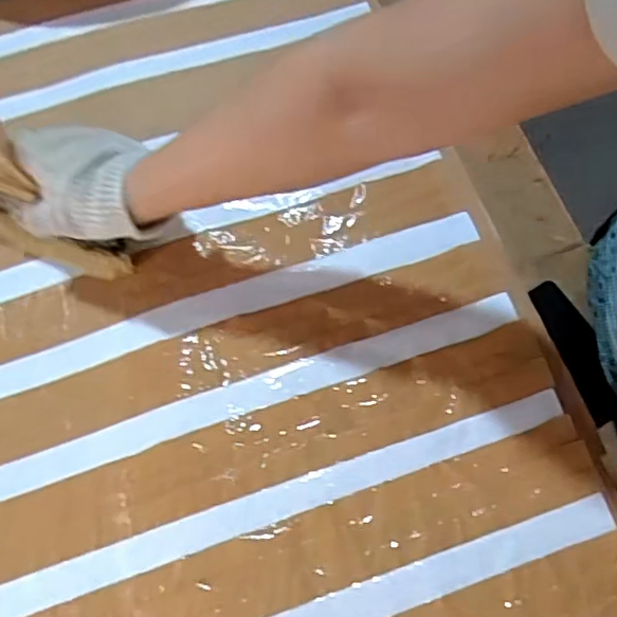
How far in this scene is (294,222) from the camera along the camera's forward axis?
57.1 cm

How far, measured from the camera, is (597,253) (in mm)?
589

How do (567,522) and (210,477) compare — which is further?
(210,477)

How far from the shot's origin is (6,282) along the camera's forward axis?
0.594m

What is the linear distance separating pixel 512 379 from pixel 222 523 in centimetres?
25.1

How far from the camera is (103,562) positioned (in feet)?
1.608

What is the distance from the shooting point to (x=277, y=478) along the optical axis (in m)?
0.483

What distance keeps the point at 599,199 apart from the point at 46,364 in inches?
30.46

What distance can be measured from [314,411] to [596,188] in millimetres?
628

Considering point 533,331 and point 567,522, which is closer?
point 567,522

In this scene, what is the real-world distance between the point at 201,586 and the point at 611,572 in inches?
11.68

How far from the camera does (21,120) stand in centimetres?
65.4

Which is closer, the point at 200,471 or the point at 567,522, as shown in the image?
the point at 567,522

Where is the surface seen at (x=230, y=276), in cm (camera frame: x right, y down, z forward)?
(-6.3, -2.8, 55.7)

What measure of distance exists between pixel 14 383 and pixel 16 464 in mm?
68

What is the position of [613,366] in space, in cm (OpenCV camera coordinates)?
(27.9, 5.3, 52.5)

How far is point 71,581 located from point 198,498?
0.351 feet

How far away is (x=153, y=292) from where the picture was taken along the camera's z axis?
560mm

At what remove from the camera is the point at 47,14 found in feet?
2.327

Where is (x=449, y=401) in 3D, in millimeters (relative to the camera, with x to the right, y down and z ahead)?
(117, 75, 487)

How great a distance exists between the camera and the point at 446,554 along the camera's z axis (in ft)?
1.455
